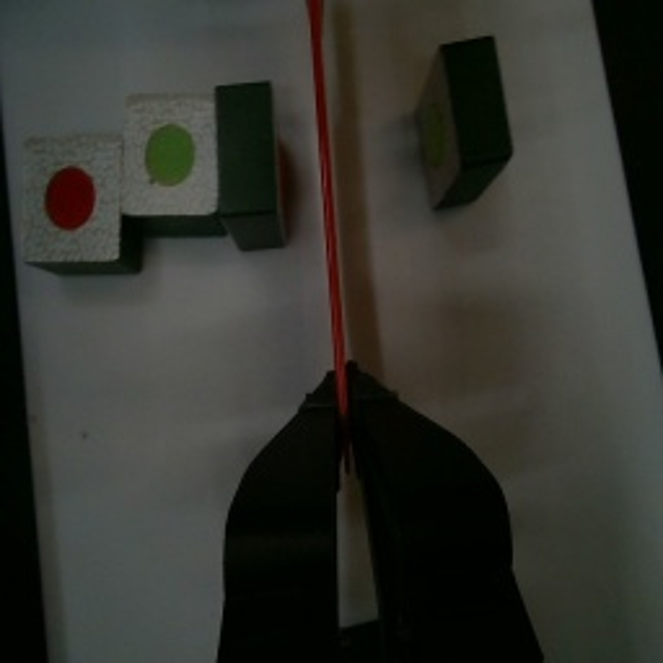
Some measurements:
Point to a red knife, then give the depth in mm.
No red knife in this image
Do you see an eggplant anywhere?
Nope
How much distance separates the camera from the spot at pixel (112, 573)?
~157 mm
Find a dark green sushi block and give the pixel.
(467, 117)
